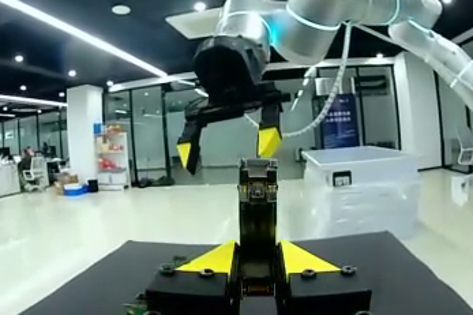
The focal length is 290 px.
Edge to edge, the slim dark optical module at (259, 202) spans 14 mm.
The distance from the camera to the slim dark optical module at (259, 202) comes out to 107 mm.
